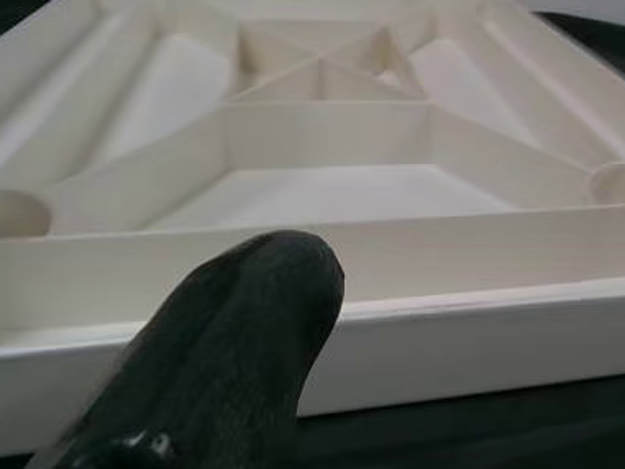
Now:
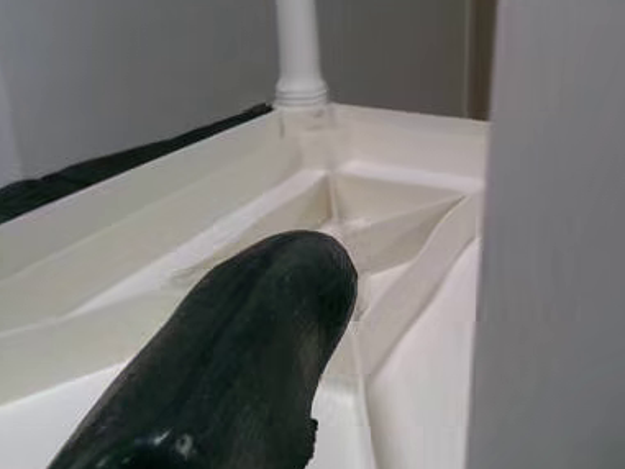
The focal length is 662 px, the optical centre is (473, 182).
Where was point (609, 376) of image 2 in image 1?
out of view
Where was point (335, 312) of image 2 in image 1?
on the gripper
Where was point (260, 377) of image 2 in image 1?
on the gripper
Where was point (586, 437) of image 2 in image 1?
out of view
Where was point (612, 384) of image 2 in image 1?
out of view
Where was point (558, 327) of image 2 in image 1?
out of view
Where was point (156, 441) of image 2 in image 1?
on the gripper
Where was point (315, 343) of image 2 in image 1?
on the gripper
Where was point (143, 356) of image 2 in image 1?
on the gripper
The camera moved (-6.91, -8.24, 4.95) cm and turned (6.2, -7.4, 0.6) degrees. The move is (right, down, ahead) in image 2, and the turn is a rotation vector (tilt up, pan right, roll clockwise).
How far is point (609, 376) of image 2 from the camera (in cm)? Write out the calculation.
Match in image 1: out of view, so can't triangulate
Estimated depth ≈ 6.2 cm
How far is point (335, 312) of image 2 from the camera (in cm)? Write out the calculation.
Match in image 1: it moves with the camera, so can't triangulate
Estimated depth ≈ 9.1 cm
